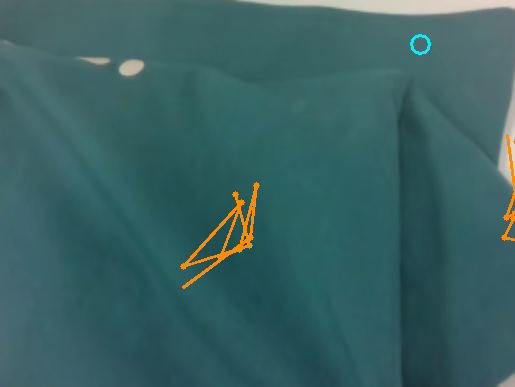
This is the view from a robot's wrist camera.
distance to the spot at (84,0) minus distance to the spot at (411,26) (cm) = 7.2
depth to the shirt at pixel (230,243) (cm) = 26.8
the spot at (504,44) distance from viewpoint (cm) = 29.3
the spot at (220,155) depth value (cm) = 29.5
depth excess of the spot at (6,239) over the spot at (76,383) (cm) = 4.8
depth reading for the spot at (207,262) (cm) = 26.3
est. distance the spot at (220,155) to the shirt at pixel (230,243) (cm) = 5.1
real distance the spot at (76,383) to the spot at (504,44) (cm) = 25.9
